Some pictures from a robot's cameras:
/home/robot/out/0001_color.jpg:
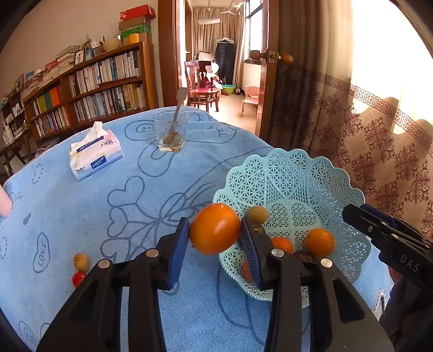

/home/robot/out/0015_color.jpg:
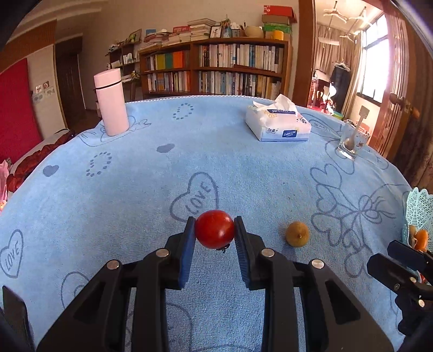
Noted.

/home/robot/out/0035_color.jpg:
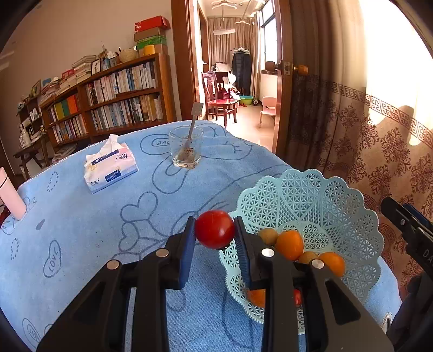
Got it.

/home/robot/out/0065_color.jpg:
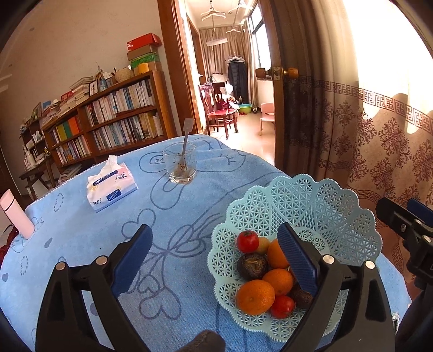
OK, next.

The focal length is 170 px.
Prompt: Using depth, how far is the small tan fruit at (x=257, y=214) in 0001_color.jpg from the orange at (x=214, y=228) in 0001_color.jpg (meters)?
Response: approx 0.109 m

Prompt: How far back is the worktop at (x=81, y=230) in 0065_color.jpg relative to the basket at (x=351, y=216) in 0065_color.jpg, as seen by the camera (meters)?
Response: Looks like 0.102 m.

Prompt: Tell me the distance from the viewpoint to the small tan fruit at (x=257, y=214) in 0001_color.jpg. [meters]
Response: 0.206 m.

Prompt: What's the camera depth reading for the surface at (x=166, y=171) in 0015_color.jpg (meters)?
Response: About 0.237 m from the camera.

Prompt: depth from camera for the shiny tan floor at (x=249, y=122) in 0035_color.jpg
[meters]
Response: It's 2.843 m away.

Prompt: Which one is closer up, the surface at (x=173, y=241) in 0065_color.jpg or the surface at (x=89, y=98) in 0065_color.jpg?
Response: The surface at (x=173, y=241) in 0065_color.jpg, I think.

